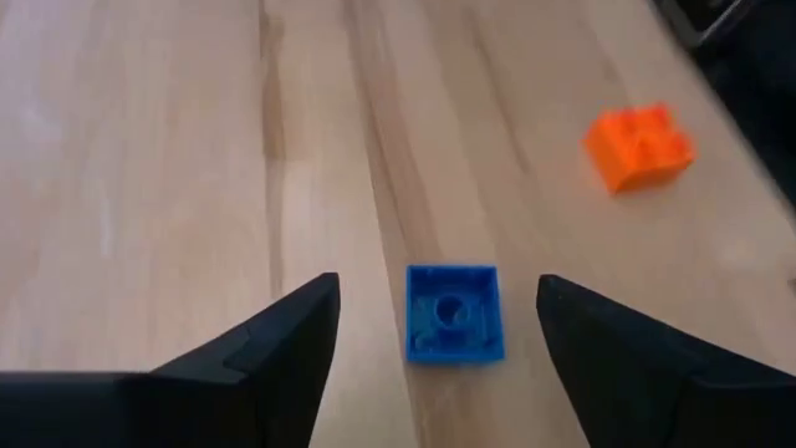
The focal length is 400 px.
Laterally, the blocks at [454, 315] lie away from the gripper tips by 0.9 centimeters to the right.
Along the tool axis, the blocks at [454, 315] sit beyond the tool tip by 2.7 centimeters.
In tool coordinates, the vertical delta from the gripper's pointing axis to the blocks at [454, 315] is 2.2 centimeters down.
